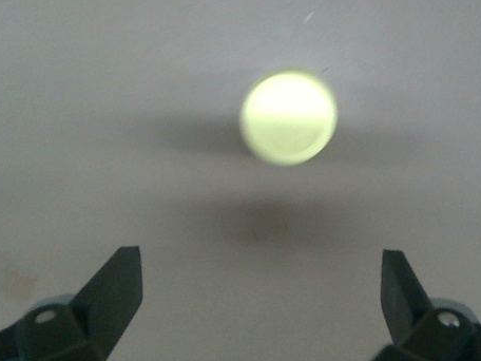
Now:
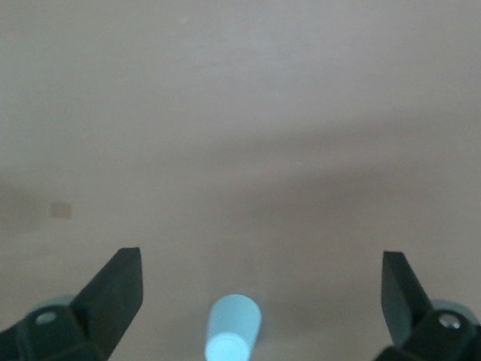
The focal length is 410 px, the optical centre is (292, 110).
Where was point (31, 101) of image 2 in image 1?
[11, 91]
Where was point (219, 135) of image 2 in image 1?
[315, 225]
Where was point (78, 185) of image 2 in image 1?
[54, 250]
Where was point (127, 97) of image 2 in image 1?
[175, 124]
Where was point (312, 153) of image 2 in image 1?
[460, 291]
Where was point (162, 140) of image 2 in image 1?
[217, 211]
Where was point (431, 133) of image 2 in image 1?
out of view
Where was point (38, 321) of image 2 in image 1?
on the gripper
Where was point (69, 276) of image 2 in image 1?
out of view
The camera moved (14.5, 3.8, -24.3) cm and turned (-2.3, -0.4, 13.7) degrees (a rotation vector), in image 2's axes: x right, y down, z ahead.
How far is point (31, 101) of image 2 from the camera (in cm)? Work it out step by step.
In image 1: (11, 91)
Lens distortion: small
With the camera's turn undone = (11, 91) rotated by (2.3, 0.4, -13.7) degrees = (17, 141)
Parallax in y = 141 − 101 = 40 px
Pixels from centre = 141 − 110 = 31 px
Depth = (focal length × move down − pixels from centre × move ahead) / parallax = (410 × 3.8 − 31 × (-24.3)) / 40 = (1558 − (-753.3)) / 40 = 2311.3 / 40 = 57.8 cm
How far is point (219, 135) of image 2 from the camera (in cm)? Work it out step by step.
In image 1: (315, 225)
Lens distortion: small
With the camera's turn undone = (315, 225) rotated by (2.3, 0.4, -13.7) degrees = (342, 199)
Parallax in x = 342 − 219 = 123 px
Pixels from centre = 342 − 292 = 50 px
Depth = (focal length × move right − pixels from centre × move ahead) / parallax = (410 × 14.5 − 50 × (-24.3)) / 123 = (5945 − (-1215)) / 123 = 7160 / 123 = 58.2 cm
